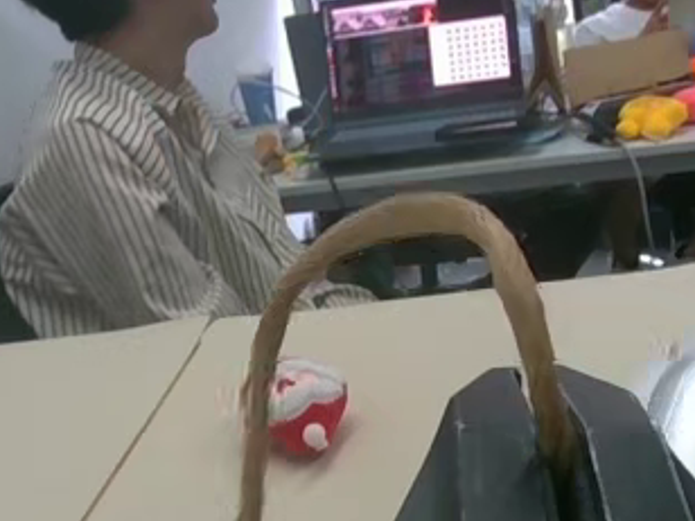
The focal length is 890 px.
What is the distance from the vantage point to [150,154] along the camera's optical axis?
945mm

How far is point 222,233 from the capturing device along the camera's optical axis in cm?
98.9

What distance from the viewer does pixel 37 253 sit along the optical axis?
973 mm

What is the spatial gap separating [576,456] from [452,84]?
1360mm

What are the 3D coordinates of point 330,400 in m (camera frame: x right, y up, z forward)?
(-0.010, -0.084, 0.530)

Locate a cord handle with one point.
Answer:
[493, 246]

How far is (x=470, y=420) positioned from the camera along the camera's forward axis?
7.7cm

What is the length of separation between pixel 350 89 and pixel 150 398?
2.848 ft

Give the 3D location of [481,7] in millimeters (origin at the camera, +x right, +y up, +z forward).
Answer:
(203, 379, 1354)

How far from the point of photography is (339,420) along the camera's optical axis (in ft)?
1.76

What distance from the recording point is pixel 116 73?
100.5 cm

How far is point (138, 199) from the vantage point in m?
0.92

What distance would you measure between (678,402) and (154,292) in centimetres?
76.6

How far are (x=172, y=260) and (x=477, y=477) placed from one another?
880 millimetres

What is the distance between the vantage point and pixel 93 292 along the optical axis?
95.2 cm
